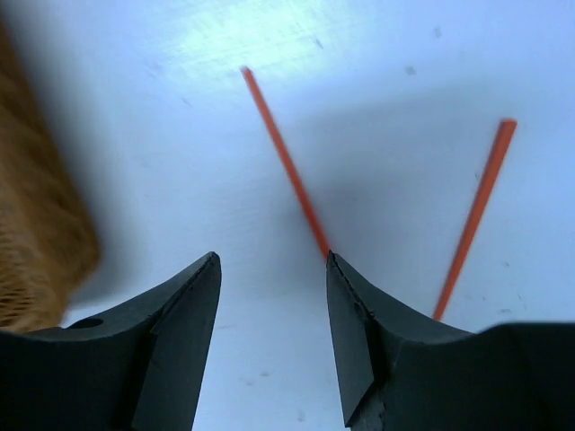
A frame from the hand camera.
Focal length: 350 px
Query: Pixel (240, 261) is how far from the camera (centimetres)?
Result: 24.0 centimetres.
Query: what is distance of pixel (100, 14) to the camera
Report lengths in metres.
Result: 0.189 metres.
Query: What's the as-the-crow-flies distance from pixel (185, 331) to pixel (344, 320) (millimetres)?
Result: 45 millimetres.
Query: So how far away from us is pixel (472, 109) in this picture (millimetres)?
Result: 194 millimetres.
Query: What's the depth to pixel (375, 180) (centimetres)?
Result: 21.3 centimetres.
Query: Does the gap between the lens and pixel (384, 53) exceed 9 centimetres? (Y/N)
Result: Y.
